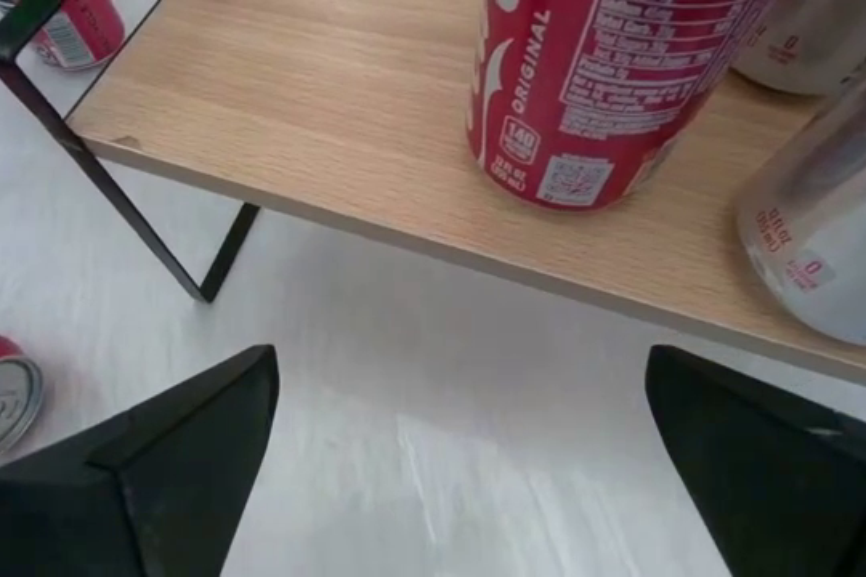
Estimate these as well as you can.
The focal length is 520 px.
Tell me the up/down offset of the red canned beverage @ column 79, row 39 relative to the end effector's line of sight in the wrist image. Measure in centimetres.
9.3 cm up
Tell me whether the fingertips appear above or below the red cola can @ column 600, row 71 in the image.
below
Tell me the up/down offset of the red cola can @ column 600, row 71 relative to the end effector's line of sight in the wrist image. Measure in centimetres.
6.1 cm up
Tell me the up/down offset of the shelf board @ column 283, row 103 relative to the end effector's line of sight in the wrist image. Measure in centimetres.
5.3 cm up
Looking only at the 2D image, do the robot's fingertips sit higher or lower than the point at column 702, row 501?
higher
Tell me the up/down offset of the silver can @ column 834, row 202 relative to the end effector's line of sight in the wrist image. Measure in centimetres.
3.1 cm up
